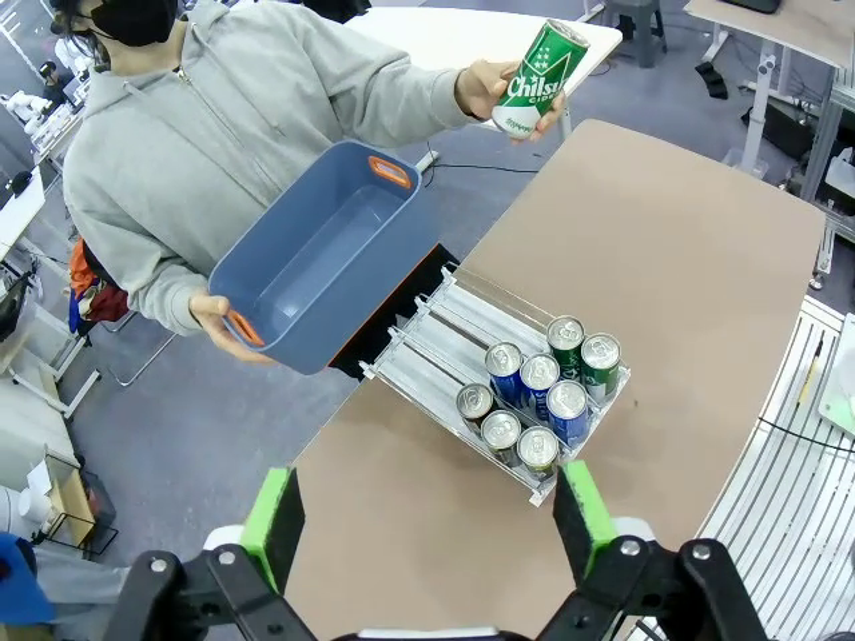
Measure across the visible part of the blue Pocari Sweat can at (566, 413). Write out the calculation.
True size ≈ 4.7 cm
Endpoints: (549, 413), (587, 413)
Size in the image = 587 − 549 = 38 px
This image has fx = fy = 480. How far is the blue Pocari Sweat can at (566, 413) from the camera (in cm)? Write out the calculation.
Distance from the camera = focal length × true size ÷ size in the image = 480 × 4.7 ÷ 38 = 59.4 cm
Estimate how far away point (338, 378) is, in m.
1.939
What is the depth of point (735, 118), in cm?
204.2
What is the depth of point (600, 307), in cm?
77.7
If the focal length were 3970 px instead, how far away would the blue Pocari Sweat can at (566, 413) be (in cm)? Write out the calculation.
Distance from the camera = focal length × true size ÷ size in the image = 3970 × 4.7 ÷ 38 = 491.0 cm
